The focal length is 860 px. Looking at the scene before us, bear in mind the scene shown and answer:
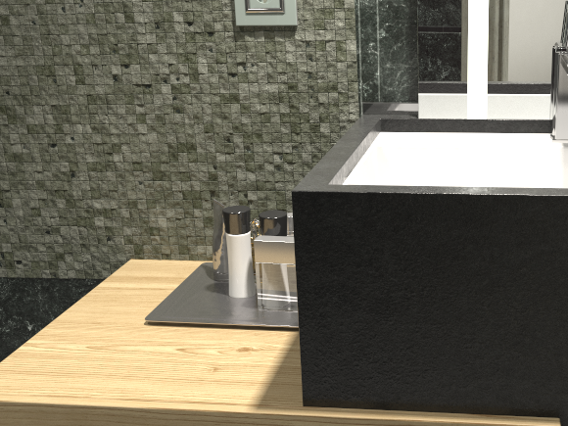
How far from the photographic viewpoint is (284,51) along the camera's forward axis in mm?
1732

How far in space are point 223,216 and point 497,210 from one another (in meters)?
0.67

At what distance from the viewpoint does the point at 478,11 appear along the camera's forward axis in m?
1.58

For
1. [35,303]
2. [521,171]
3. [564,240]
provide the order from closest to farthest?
1. [564,240]
2. [521,171]
3. [35,303]

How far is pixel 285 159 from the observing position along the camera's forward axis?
179 centimetres

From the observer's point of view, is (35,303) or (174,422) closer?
(174,422)

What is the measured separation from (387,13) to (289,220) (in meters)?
0.45

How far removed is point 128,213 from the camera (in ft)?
6.27

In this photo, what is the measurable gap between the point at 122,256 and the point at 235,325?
49 cm

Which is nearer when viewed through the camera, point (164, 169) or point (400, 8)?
point (400, 8)

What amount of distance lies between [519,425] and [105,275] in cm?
110

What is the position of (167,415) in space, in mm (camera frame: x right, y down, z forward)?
(-167, 295, 1271)

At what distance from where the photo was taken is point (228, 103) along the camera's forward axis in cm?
179

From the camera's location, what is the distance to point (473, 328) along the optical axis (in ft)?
3.76

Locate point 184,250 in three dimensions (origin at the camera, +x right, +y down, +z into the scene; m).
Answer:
(-0.21, 0.08, 1.91)

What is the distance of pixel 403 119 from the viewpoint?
1.66 m

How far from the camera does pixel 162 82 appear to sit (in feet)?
5.96

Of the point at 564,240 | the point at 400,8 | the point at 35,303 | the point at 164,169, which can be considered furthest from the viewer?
the point at 35,303

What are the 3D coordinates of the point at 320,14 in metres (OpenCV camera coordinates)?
(0.07, -0.39, 1.69)

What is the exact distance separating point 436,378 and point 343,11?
0.81 meters

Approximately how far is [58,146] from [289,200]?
509mm

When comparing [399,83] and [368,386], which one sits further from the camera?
[399,83]

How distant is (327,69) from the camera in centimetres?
172
